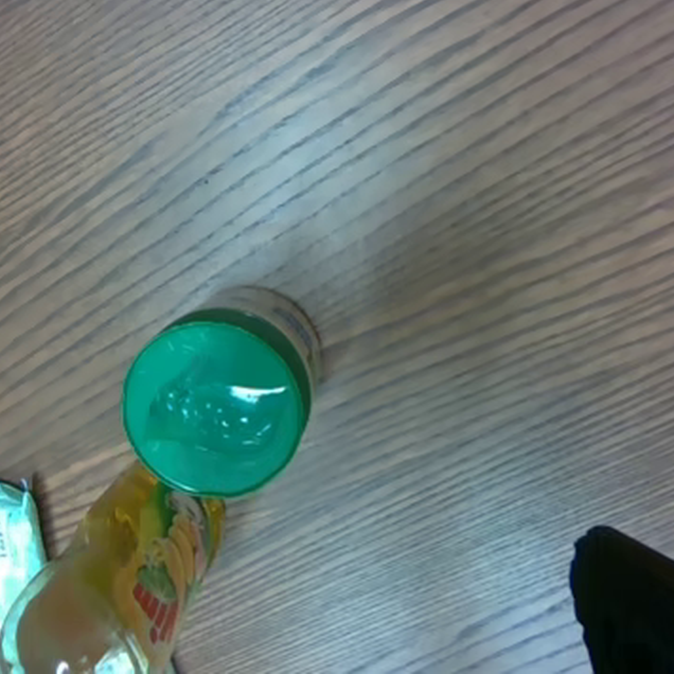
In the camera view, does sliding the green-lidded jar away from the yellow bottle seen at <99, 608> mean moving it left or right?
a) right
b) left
a
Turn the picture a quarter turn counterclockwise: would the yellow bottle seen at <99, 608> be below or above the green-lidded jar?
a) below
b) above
a
